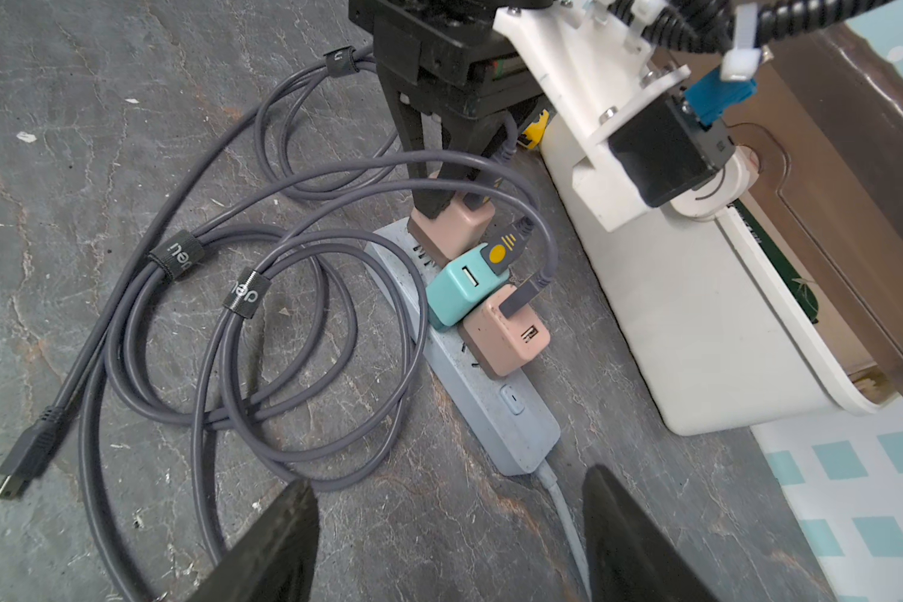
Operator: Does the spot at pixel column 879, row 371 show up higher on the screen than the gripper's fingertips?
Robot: Yes.
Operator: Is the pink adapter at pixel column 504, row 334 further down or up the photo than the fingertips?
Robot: The pink adapter at pixel column 504, row 334 is further up in the photo.
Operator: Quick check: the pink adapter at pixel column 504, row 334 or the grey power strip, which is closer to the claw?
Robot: The pink adapter is nearer.
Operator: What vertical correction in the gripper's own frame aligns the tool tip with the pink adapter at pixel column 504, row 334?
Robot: You'd move 3.8 centimetres down.
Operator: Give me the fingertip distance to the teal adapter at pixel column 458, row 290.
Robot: Roughly 13.9 centimetres.
